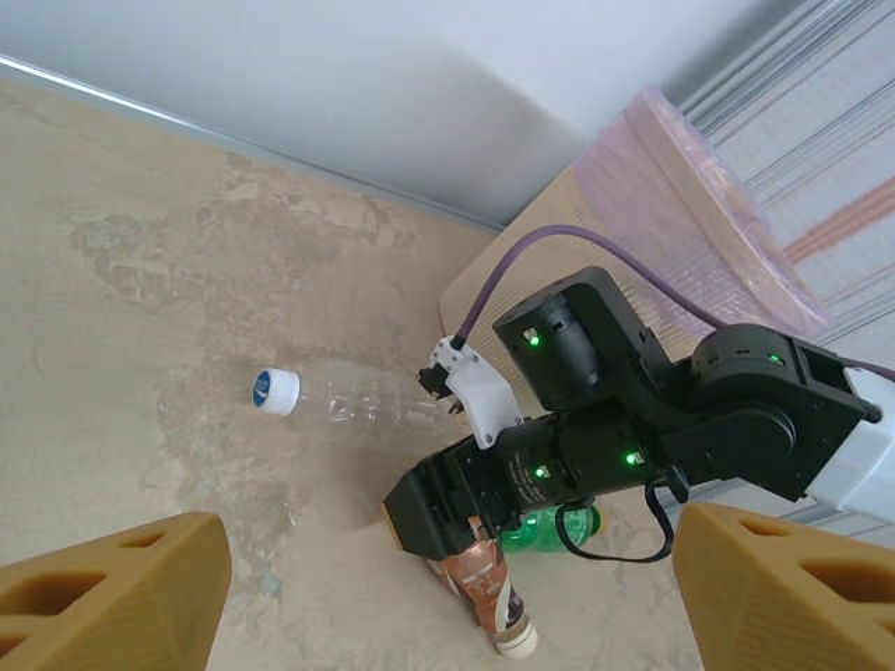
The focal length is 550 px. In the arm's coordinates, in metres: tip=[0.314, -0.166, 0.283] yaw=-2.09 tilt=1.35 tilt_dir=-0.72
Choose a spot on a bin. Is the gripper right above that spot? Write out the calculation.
Bin: pixel (671, 196)
Spot straight below the gripper: below the picture
Error right in the picture ≈ 0.205 m
Error up in the picture ≈ 0.324 m
Picture right, in the arm's axes = (cos(yaw), sin(yaw)) = (cos(-2.09), sin(-2.09)) = (-0.496, -0.868)
Picture up, in the arm's axes = (-sin(yaw), cos(yaw)) = (0.868, -0.496)
Move = error right × picture right + error up × picture up = 0.205 × (-0.496, -0.868) + 0.324 × (0.868, -0.496) = (0.180, -0.339) m
New position = tip + move = (0.314, -0.166) + (0.180, -0.339) = (0.494, -0.505) m
Distance to move = √(0.180² + (-0.339)²) = 0.384 m
Lined up (within 0.02 m)? 0.384 ≥ 0.02, so no
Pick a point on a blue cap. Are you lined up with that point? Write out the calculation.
Blue cap: pixel (277, 392)
Spot straight below the gripper: below the picture
Error right in the picture ≈ 0.040 m
Error up in the picture ≈ 0.194 m
Picture right, in the arm's axes = (cos(yaw), sin(yaw)) = (cos(-2.09), sin(-2.09)) = (-0.496, -0.868)
Picture up, in the arm's axes = (-sin(yaw), cos(yaw)) = (0.868, -0.496)
Move = error right × picture right + error up × picture up = 0.040 × (-0.496, -0.868) + 0.194 × (0.868, -0.496) = (0.149, -0.131) m
New position = tip + move = (0.314, -0.166) + (0.149, -0.131) = (0.463, -0.297) m
Distance to move = √(0.149² + (-0.131)²) = 0.198 m
Lined up (within 0.02 m)? 0.198 ≥ 0.02, so no
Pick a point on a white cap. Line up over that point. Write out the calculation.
White cap: pixel (518, 640)
Spot straight below the gripper: below the picture
Error right in the picture ≈ 0.276 m
Error up in the picture ≈ 0.095 m
Picture right, in the arm's axes = (cos(yaw), sin(yaw)) = (cos(-2.09), sin(-2.09)) = (-0.496, -0.868)
Picture up, in the arm's axes = (-sin(yaw), cos(yaw)) = (0.868, -0.496)
Move = error right × picture right + error up × picture up = 0.276 × (-0.496, -0.868) + 0.095 × (0.868, -0.496) = (-0.054, -0.287) m
New position = tip + move = (0.314, -0.166) + (-0.054, -0.287) = (0.260, -0.453) m
Distance to move = √((-0.054)² + (-0.287)²) = 0.292 m
Lined up to begin with (within 0.02 m)? 0.292 ≥ 0.02, so no
